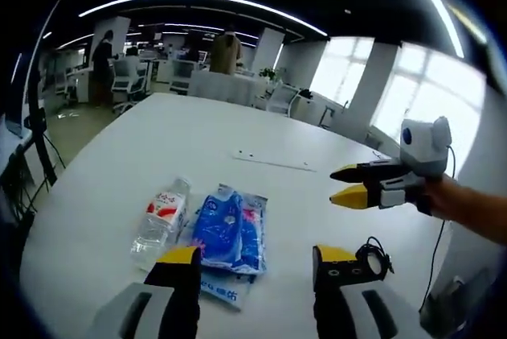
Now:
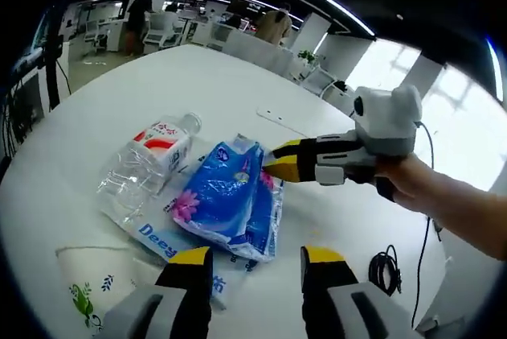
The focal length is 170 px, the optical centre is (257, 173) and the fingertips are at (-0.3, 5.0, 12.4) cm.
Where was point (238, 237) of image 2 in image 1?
[237, 262]
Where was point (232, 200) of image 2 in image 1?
[227, 237]
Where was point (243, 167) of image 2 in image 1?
[229, 211]
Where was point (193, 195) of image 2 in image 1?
[199, 241]
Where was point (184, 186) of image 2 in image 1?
[191, 236]
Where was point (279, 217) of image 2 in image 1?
[264, 241]
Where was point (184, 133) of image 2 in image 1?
[180, 198]
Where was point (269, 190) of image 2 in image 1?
[253, 224]
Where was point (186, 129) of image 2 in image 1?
[181, 193]
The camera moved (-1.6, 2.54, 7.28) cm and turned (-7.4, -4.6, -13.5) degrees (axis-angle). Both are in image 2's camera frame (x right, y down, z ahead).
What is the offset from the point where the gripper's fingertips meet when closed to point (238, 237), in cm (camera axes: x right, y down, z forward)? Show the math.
Match in image 1: (237, 262)
Lens distortion: small
Corrected for the turn = (237, 262) rotated by (7.4, 4.6, 13.5) degrees = (235, 230)
Parallax in y = 230 - 237 = -7 px, too small to triangulate
Depth ≈ 13.5 cm
Right of the camera ≈ -1.5 cm
Down from the camera ≈ 5.4 cm
From the fingertips = (right, down, depth) - fingertips = (-1.5, 5.4, 13.5) - (-0.3, 5.0, 12.4) = (-1.2, 0.4, 1.1) cm
Between the fingers? maybe
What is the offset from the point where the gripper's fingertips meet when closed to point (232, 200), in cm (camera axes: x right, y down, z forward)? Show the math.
Match in image 1: (227, 237)
Lens distortion: small
Corrected for the turn = (227, 237) rotated by (7.4, 4.6, 13.5) degrees = (231, 206)
Parallax in y = 206 - 200 = 6 px, too small to triangulate
Depth ≈ 16.1 cm
Right of the camera = (x - centre x) · depth / focal length = (232 - 257) · 16.1 / 170 = -2.4 cm
Down from the camera = (y - centre y) · depth / focal length = (200 - 173) · 16.1 / 170 = 2.6 cm
From the fingertips = (right, down, depth) - fingertips = (-2.4, 2.6, 16.1) - (-0.3, 5.0, 12.4) = (-2.1, -2.4, 3.7) cm
Between the fingers? no
